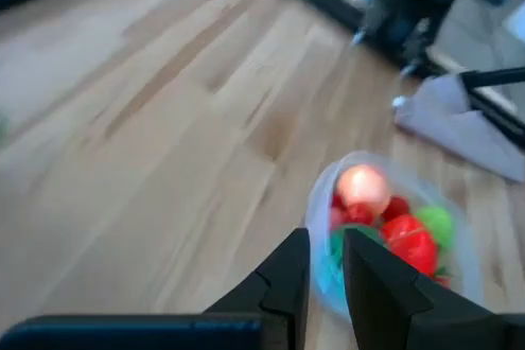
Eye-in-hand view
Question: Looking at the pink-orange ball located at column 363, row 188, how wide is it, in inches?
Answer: 2.0 in

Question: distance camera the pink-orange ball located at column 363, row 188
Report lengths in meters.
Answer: 0.314 m

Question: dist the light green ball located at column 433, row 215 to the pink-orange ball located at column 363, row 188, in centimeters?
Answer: 8.3 cm

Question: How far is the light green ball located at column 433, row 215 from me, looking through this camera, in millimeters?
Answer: 340 mm

